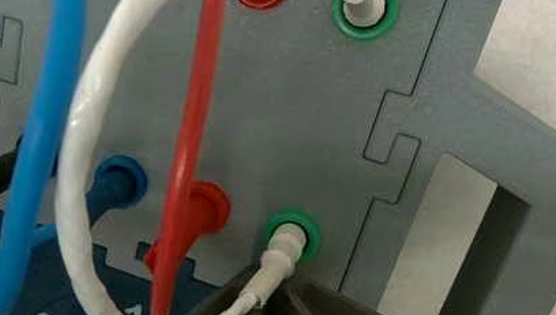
how far is the point at column 311, row 113 from the point at column 487, row 10 in real life
A. 4 centimeters
B. 16 centimeters
C. 10 centimeters
D. 6 centimeters
Answer: A
i need the depth for the point at column 346, row 66
A. 13 centimeters
B. 87 centimeters
C. 24 centimeters
D. 46 centimeters
Answer: A
Need depth of the point at column 314, row 273 from the camera.
A. 15 centimeters
B. 22 centimeters
Answer: A
